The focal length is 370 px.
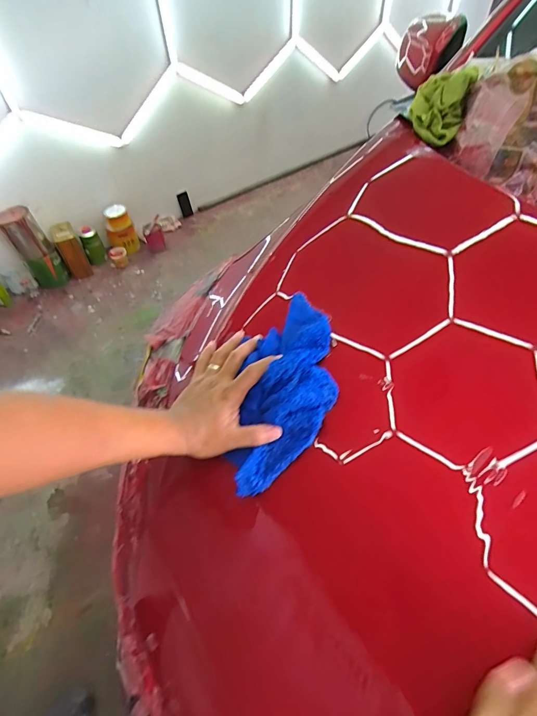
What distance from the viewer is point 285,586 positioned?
2.148 ft

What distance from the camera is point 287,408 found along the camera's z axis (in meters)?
0.444

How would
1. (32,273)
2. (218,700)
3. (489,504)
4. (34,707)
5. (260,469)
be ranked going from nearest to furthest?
(260,469) → (218,700) → (34,707) → (489,504) → (32,273)

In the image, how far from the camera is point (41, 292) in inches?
90.87

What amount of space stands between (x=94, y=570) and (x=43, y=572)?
178 mm

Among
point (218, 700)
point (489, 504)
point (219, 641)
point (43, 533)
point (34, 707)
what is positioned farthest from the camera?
point (489, 504)

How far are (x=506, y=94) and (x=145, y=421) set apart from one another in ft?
2.574

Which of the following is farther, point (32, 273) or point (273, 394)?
point (32, 273)

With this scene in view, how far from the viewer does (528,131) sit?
2.025 ft

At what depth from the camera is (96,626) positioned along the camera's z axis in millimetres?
1108

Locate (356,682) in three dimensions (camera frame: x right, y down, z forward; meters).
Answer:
(0.127, 0.467, 0.538)

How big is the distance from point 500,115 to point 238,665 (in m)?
0.975

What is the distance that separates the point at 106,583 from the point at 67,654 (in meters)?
0.187

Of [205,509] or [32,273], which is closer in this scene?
[205,509]

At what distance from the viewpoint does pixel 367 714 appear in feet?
1.741

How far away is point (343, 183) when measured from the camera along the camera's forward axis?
81.3 centimetres

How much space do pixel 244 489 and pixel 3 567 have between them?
1.341 meters

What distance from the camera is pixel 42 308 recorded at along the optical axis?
2.174 m

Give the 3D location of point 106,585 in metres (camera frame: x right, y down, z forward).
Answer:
(-0.508, 0.714, 1.173)

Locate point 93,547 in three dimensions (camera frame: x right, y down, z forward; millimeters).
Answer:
(-579, 629, 1242)

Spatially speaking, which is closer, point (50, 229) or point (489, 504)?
point (489, 504)

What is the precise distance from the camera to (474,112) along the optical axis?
672 mm

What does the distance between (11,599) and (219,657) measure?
1.038 metres
